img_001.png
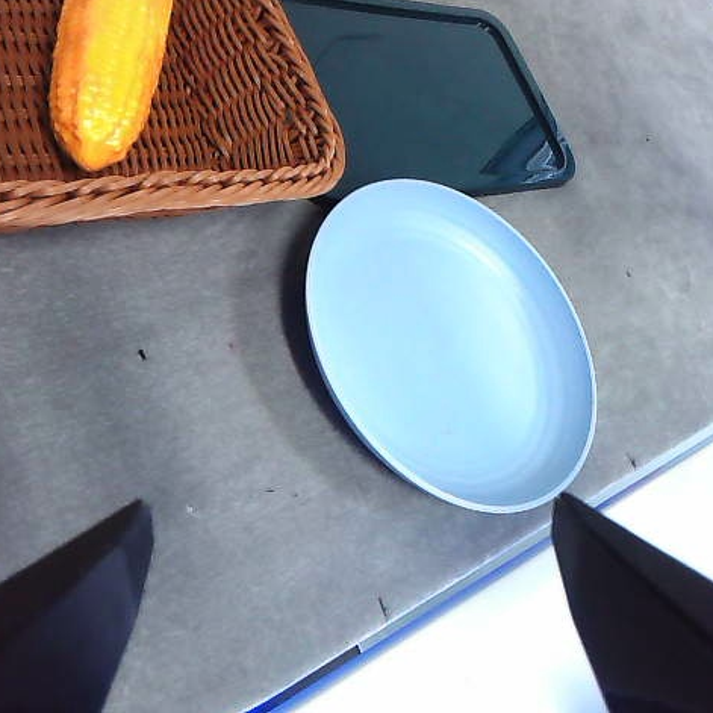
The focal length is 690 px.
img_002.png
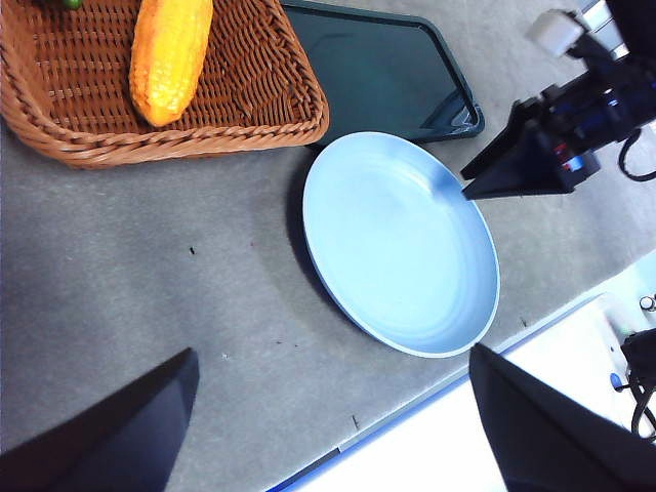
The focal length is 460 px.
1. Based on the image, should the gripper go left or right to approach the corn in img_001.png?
Left.
